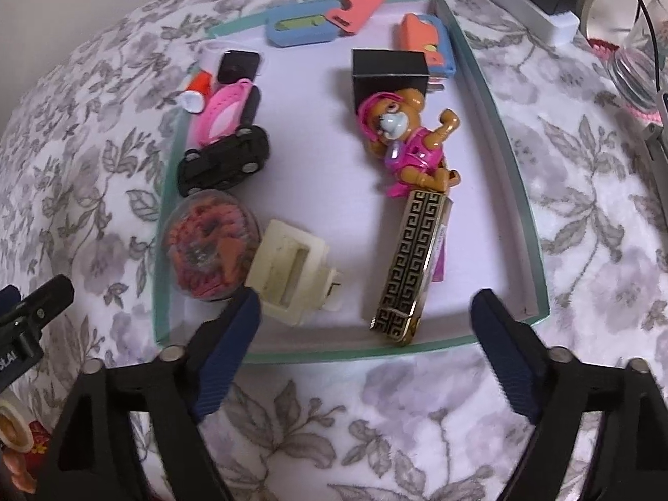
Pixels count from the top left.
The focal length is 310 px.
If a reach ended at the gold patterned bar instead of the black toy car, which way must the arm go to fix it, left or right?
Left
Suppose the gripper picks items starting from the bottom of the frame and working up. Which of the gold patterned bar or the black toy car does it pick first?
The gold patterned bar
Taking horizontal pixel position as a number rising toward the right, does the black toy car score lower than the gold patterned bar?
Yes
